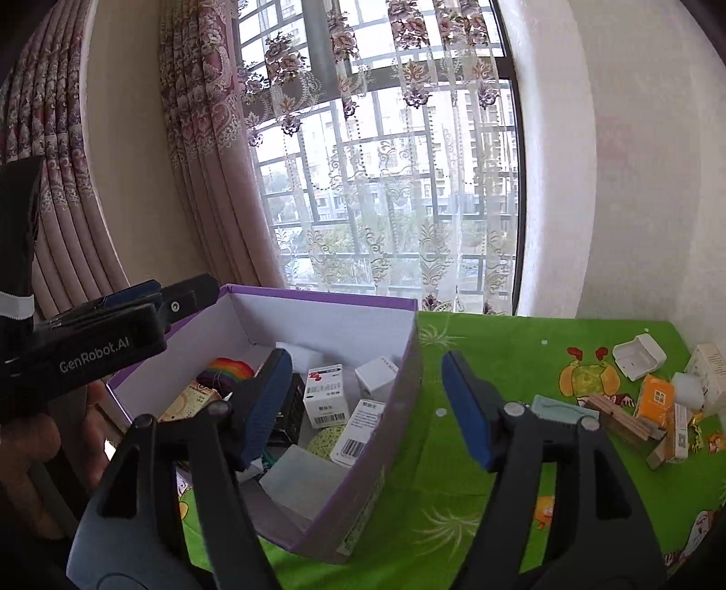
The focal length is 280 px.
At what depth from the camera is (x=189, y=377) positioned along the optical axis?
0.317 metres

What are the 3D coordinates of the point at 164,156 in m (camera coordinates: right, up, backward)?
(-0.671, 0.419, -0.672)

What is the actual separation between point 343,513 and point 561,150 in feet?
1.932

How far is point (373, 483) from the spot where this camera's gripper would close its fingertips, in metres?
0.105

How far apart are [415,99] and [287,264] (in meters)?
0.726

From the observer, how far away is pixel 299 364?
343mm

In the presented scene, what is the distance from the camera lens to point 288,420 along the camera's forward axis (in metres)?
0.250

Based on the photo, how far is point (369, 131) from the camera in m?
0.651

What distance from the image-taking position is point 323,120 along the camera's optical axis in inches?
26.46

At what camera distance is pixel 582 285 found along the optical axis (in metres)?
0.330

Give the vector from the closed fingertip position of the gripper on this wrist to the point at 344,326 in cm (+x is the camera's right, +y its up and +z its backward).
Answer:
(-2.8, -1.4, -19.2)

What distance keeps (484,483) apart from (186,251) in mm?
997

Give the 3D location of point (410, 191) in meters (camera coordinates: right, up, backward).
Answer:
(0.116, 0.244, -0.712)

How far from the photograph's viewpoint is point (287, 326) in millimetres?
365

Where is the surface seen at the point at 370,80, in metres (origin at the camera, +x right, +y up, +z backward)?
(0.008, 0.520, -0.581)

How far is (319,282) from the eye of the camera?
97.7 cm

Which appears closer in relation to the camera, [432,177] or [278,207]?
[432,177]

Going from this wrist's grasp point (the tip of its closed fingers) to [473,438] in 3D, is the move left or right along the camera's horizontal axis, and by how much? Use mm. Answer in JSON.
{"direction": "right", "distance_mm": 32}

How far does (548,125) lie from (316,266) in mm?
809

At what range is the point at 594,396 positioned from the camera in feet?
0.698

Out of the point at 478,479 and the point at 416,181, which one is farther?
the point at 416,181

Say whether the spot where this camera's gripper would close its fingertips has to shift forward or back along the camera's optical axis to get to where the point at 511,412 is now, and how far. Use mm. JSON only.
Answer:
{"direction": "back", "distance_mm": 59}

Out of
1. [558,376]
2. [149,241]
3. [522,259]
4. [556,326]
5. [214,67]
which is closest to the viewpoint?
[558,376]

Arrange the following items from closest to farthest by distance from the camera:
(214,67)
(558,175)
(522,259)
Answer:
(558,175) → (214,67) → (522,259)

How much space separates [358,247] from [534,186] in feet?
1.833

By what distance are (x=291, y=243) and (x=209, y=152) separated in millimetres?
442

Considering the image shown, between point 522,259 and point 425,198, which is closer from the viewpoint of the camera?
point 425,198
